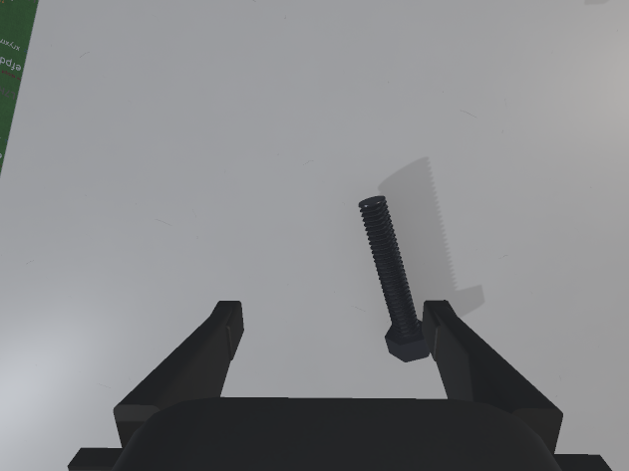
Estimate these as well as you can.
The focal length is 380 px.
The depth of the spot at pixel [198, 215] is 0.280 meters.
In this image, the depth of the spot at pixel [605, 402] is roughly 0.320 meters.
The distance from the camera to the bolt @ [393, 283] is 0.267 meters.
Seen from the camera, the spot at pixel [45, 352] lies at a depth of 0.318 meters.
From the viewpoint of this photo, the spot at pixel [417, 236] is 0.281 meters away.
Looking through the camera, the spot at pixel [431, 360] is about 0.312 meters away.
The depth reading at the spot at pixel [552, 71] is 0.245 meters.
